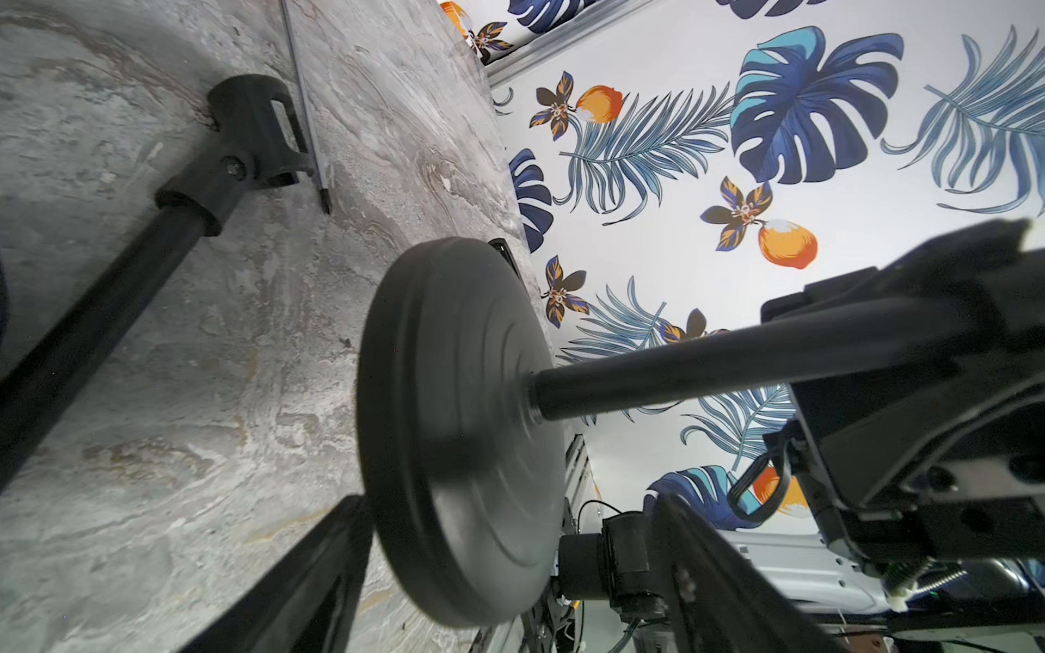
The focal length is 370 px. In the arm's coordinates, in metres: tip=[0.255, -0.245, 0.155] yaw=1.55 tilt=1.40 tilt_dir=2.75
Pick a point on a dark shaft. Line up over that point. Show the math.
Dark shaft: at (876, 334)
Spot straight below the gripper: (175, 554)
Offset right in the image ≈ 0.020 m
Offset up in the image ≈ 0.037 m
Image right, in the arm's axes = (cos(yaw), sin(yaw)) = (cos(1.55), sin(1.55)) = (0.021, 1.000)
Image up, in the arm's axes = (-sin(yaw), cos(yaw)) = (-1.000, 0.021)
Move = offset right × image right + offset up × image up = 0.020 × (0.021, 1.000) + 0.037 × (-1.000, 0.021) = (-0.037, 0.021) m
New position = tip + move = (0.255, -0.245) + (-0.037, 0.021) = (0.218, -0.224) m
Length of the move = √((-0.037)² + 0.021²) = 0.043 m
Already lined up (within 0.02 m)? 0.043 ≥ 0.02, so no
